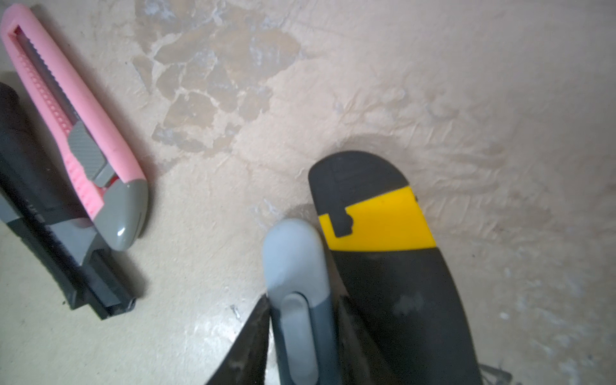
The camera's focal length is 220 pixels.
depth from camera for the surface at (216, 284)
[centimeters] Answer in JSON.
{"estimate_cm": 10.8}

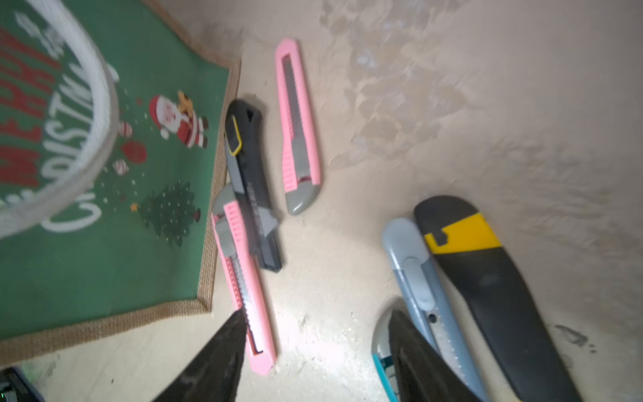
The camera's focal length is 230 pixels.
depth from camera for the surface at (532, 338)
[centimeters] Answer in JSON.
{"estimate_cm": 13.4}

